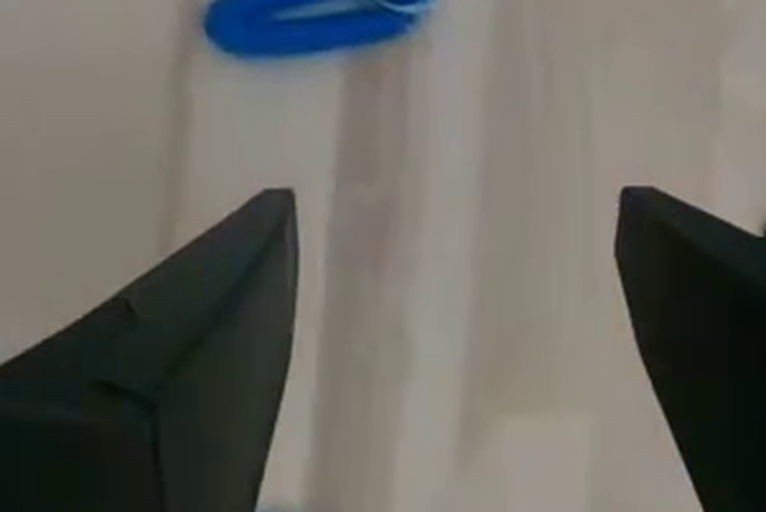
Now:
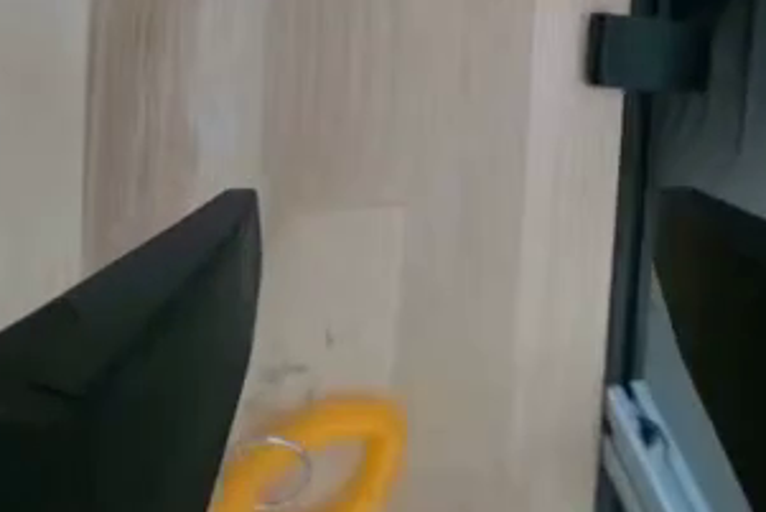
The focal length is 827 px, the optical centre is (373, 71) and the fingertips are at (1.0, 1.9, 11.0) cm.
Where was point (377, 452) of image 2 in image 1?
out of view
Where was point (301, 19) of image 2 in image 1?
[506, 236]
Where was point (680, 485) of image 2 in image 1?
out of view
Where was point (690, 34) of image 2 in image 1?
out of view
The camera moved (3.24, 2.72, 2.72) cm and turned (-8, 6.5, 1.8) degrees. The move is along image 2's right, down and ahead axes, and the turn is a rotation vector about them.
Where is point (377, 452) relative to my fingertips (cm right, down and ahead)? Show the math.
In image 1: out of view, so can't triangulate
Depth ≈ 24.7 cm
Right of the camera = (x - centre x) · depth / focal length = (377 - 373) · 24.7 / 827 = 0.1 cm
Down from the camera = (y - centre y) · depth / focal length = (452 - 71) · 24.7 / 827 = 11.4 cm
From the fingertips = (right, down, depth) - fingertips = (0.1, 11.4, 24.7) - (1.0, 1.9, 11.0) = (-0.9, 9.5, 13.7) cm
Would closing now pinch that exact spot? no
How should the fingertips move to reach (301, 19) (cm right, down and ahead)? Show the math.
In image 1: (506, 236)
Lens distortion: small
Corrected for the turn = (506, 236) rotated by (8, -6.5, -1.8) degrees = (413, 114)
Disparity in x = 413 - 301 = 112 px
Pixels from centre = 413 - 373 = 40 px
Depth = (focal length · move right - pixels from centre · move ahead) / disparity = (827 · 3.24 - 40 · 2.72) / 112 = (2679.48 - 108.8) / 112 = 2570.68 / 112 = 23.0 cm
Right of the camera = (x - centre x) · depth / focal length = (301 - 373) · 23.0 / 827 = -2.0 cm
Down from the camera = (y - centre y) · depth / focal length = (19 - 71) · 23.0 / 827 = -1.4 cm
From the fingertips = (right, down, depth) - fingertips = (-2.0, -1.4, 23.0) - (1.0, 1.9, 11.0) = (-3.0, -3.3, 12.0) cm
Would closing now pinch that exact spot? no
